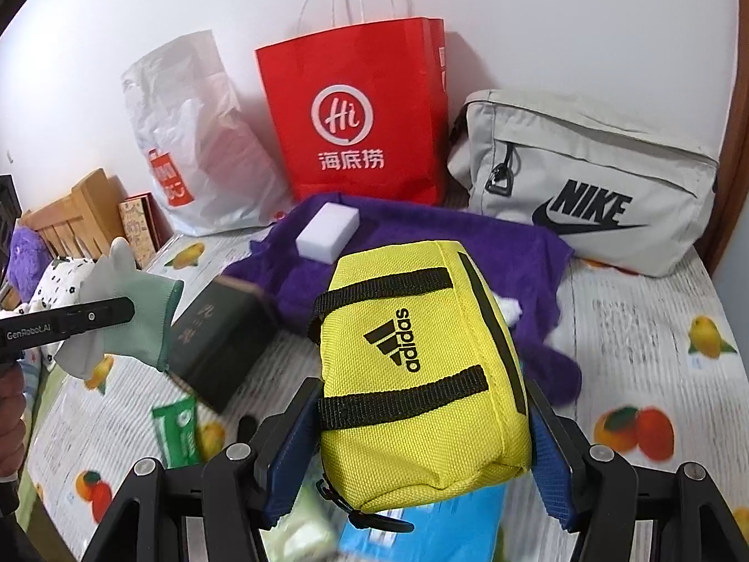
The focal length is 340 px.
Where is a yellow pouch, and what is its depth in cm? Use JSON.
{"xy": [423, 405], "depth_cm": 9.7}
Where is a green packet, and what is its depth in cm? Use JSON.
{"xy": [174, 421], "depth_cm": 25.9}
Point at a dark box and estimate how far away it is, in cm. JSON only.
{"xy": [229, 325], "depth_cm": 27.4}
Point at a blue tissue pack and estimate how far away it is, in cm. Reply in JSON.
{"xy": [451, 543], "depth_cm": 15.1}
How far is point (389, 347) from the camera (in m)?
0.113
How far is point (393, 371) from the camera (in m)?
0.107
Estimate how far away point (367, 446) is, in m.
0.091
